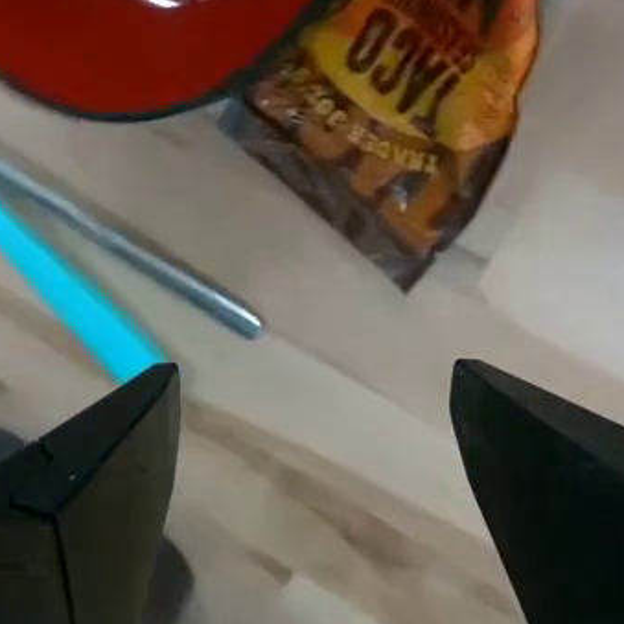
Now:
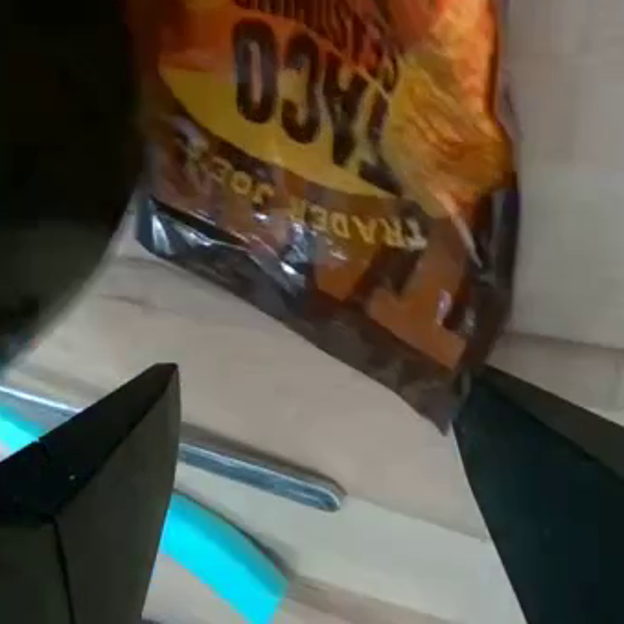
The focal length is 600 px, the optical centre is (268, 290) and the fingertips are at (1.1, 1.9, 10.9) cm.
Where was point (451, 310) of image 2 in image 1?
[434, 216]
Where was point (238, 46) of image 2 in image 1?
[369, 23]
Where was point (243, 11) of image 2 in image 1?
[384, 4]
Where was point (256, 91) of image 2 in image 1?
[362, 53]
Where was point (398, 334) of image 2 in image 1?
[396, 227]
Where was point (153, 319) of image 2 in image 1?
[180, 156]
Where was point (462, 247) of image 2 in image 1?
[457, 177]
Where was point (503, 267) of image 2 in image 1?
[477, 195]
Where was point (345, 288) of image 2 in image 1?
[367, 190]
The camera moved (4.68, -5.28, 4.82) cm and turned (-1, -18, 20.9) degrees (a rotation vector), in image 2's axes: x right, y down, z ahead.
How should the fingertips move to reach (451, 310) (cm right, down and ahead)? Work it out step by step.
Same point in image 1: (434, 216)
Lens distortion: small
Corrected for the turn = (434, 216) rotated by (1, 18, -20.9) degrees = (613, 94)
Disparity in y = 94 - 310 = -216 px
Pixels from centre = 94 - 290 = -196 px
Depth = (focal length * move down - pixels from centre * move ahead) / disparity = (600 * (-5.28) - (-196) * 4.82) / (-216) = (-3168 - (-944.72)) / (-216) = -2223.28 / (-216) = 10.3 cm
Right of the camera = (x - centre x) * depth / focal length = (451 - 268) * 10.3 / 600 = 3.1 cm
Down from the camera = (y - centre y) * depth / focal length = (310 - 290) * 10.3 / 600 = 0.3 cm
Offset = (right, down, depth) - fingertips = (3.1, 0.3, 10.3) - (1.1, 1.9, 10.9) = (2.0, -1.6, -0.6) cm
Between the fingers? maybe
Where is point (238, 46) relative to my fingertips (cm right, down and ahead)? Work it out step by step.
Same point in image 1: (369, 23)
Lens distortion: small
Corrected for the turn = (369, 23) rotated by (1, 18, -20.9) degrees = (458, -68)
Disparity in x = 458 - 238 = 220 px
Pixels from centre = 458 - 268 = 190 px
Depth = (focal length * move right - pixels from centre * move ahead) / disparity = (600 * 4.68 - 190 * 4.82) / 220 = (2808 - 915.8) / 220 = 1892.2 / 220 = 8.6 cm
Right of the camera = (x - centre x) * depth / focal length = (238 - 268) * 8.6 / 600 = -0.4 cm
Down from the camera = (y - centre y) * depth / focal length = (46 - 290) * 8.6 / 600 = -3.5 cm
Offset = (right, down, depth) - fingertips = (-0.4, -3.5, 8.6) - (1.1, 1.9, 10.9) = (-1.5, -5.4, -2.3) cm
Between the fingers? no
